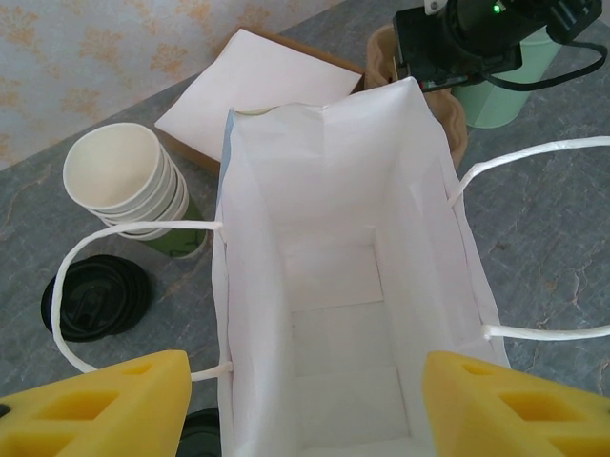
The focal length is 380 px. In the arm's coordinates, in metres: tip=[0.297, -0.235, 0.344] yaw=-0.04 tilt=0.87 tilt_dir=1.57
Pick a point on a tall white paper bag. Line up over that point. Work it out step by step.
Tall white paper bag: pixel (253, 314)
Going straight down, the gripper lands at: (325, 389)
Error right in the picture: about -0.040 m
Error up in the picture: about 0.039 m
Picture right, in the arm's axes = (cos(yaw), sin(yaw)) = (cos(-0.04), sin(-0.04)) = (0.999, -0.040)
Picture up, in the arm's axes = (-sin(yaw), cos(yaw)) = (0.040, 0.999)
Move = error right * picture right + error up * picture up = -0.040 * (0.999, -0.040) + 0.039 * (0.040, 0.999) = (-0.038, 0.041) m
Target = tip + move = (0.297, -0.235) + (-0.038, 0.041) = (0.259, -0.194) m
Length of the move = sqrt((-0.038)^2 + 0.041^2) = 0.056 m
Lined up to begin with (within 0.02 m)? 0.056 >= 0.02, so no
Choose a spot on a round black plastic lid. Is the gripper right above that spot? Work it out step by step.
Round black plastic lid: pixel (96, 297)
Going straight down, the gripper lands at: (325, 389)
Error right in the picture: about -0.247 m
Error up in the picture: about 0.093 m
Picture right, in the arm's axes = (cos(yaw), sin(yaw)) = (cos(-0.04), sin(-0.04)) = (0.999, -0.040)
Picture up, in the arm's axes = (-sin(yaw), cos(yaw)) = (0.040, 0.999)
Move = error right * picture right + error up * picture up = -0.247 * (0.999, -0.040) + 0.093 * (0.040, 0.999) = (-0.243, 0.103) m
Target = tip + move = (0.297, -0.235) + (-0.243, 0.103) = (0.054, -0.132) m
Length of the move = sqrt((-0.243)^2 + 0.103^2) = 0.264 m
Lined up (within 0.02 m)? 0.264 >= 0.02, so no
